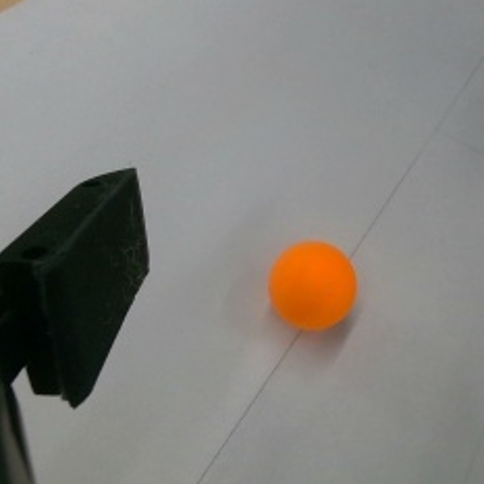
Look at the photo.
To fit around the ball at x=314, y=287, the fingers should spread 3.8 centimeters.
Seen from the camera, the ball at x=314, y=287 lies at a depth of 19.1 centimeters.
